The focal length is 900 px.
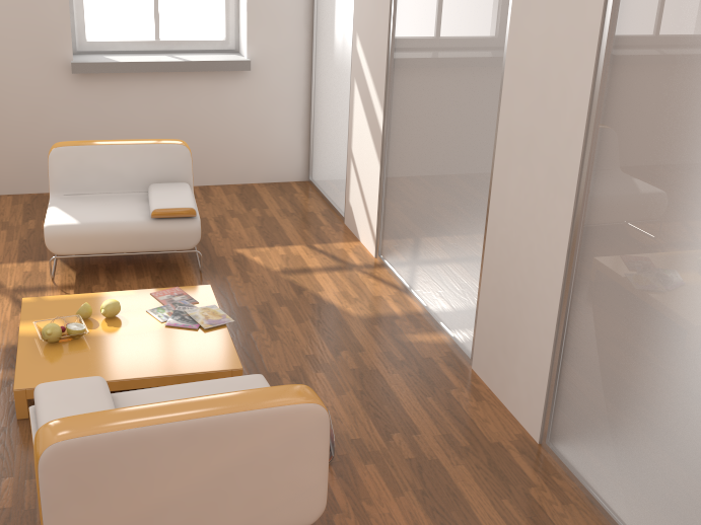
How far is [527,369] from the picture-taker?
155 inches

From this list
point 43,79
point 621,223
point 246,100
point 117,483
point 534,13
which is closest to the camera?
point 117,483

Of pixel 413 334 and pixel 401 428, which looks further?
pixel 413 334

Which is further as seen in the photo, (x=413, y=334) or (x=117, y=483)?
(x=413, y=334)

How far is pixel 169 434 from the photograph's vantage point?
8.75 ft

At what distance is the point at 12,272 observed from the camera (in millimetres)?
5374

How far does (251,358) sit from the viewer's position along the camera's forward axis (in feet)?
14.7

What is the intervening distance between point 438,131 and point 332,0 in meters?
2.19

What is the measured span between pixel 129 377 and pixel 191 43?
392cm

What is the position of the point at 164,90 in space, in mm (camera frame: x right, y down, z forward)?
(-1424, -1318, 6868)

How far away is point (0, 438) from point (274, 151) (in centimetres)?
405

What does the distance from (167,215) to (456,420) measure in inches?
88.2

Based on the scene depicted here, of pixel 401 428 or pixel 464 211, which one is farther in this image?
pixel 464 211

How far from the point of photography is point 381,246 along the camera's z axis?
578 cm

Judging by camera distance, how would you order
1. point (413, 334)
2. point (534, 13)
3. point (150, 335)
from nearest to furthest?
point (534, 13)
point (150, 335)
point (413, 334)

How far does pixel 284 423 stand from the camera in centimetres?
280

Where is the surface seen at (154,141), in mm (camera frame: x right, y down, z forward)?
(-1275, -789, 5818)

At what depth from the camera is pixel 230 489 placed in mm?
2819

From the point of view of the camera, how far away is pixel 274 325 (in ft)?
15.9

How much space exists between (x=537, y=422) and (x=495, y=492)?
466 mm

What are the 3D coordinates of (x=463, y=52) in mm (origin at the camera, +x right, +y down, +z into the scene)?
(541, -1016, 4411)

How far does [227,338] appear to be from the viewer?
433 cm

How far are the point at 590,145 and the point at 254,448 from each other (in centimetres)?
166
